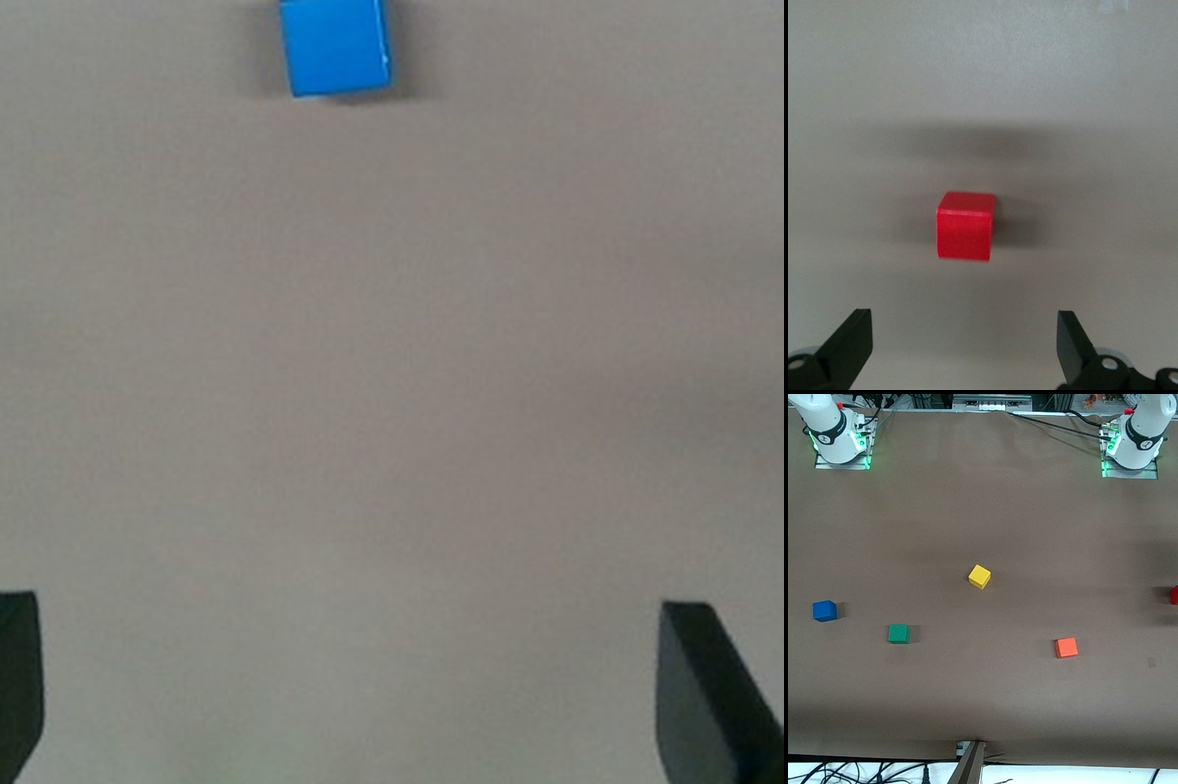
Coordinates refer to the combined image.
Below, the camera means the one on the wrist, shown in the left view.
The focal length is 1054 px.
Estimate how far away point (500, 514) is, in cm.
63.7
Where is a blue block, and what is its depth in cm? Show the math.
Location: (337, 42)
Opposite edges: (282, 49), (390, 36)
Span in the image = √((390 - 282)² + (49 - 36)²) = 109 px
Physical span ≈ 5.4 cm
Distance = focal length · physical span / span in the image = 1054 · 5.4 / 109 = 52.2 cm
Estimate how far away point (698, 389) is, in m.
0.617
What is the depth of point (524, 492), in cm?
63.4
